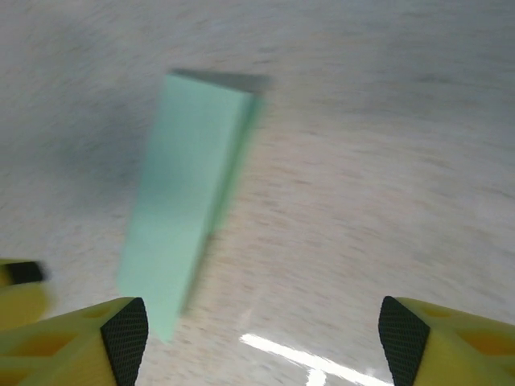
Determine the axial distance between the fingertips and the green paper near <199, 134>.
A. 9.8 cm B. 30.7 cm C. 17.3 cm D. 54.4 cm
C
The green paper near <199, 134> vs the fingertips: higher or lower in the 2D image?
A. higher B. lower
A
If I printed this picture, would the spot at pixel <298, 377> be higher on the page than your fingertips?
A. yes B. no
B
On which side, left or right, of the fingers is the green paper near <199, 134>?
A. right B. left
B
